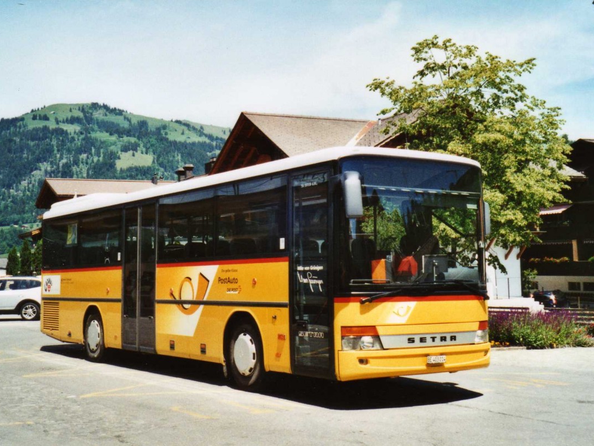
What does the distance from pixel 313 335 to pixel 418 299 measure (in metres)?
1.40

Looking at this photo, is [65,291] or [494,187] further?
[494,187]

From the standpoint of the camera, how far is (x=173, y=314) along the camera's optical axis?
13007 mm

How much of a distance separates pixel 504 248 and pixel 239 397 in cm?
1309

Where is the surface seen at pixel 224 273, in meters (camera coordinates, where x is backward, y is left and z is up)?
(-11.67, 1.11, -0.77)

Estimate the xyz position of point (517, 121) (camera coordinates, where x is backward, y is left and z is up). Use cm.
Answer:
(-2071, -598, 276)

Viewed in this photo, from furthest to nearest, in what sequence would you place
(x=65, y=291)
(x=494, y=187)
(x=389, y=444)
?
(x=494, y=187) → (x=65, y=291) → (x=389, y=444)

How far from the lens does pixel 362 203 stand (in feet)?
30.9

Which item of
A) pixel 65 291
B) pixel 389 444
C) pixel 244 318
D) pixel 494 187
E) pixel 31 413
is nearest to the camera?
pixel 389 444

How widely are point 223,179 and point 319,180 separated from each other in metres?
2.52

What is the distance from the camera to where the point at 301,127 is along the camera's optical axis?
40188 mm

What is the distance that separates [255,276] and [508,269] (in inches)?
1735

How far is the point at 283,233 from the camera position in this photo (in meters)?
10.4

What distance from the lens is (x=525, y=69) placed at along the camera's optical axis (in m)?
21.2

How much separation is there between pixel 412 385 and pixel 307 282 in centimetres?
305

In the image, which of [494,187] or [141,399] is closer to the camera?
[141,399]

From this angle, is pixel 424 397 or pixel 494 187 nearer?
pixel 424 397

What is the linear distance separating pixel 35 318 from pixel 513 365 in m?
23.5

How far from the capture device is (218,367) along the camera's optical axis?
1456 centimetres

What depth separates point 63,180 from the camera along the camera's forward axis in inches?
2601

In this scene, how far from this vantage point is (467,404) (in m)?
9.85

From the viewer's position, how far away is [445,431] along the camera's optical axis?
801 centimetres

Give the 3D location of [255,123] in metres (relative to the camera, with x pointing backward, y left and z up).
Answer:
(-38.47, 2.09, 5.02)
